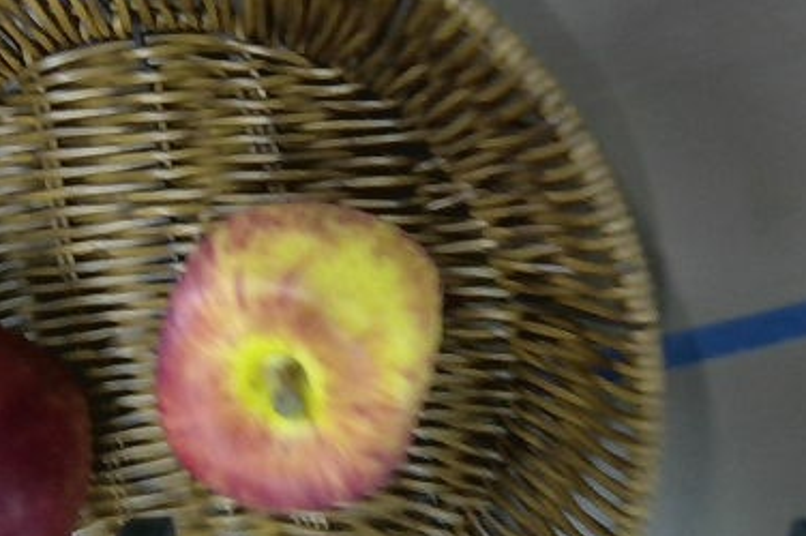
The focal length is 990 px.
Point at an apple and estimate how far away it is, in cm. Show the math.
Pixel: (299, 344)
Edges: (261, 508), (331, 205)
Span in the image = sqrt((331 - 261)^2 + (508 - 205)^2) = 311 px
Real span ≈ 7.0 cm
Depth = focal length * real span / span in the image = 990 * 7.0 / 311 = 22.3 cm
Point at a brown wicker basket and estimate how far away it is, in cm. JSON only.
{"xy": [3, 125], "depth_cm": 27.3}
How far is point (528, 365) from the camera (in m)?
0.27
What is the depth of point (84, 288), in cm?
27.9
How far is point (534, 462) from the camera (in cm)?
27.1
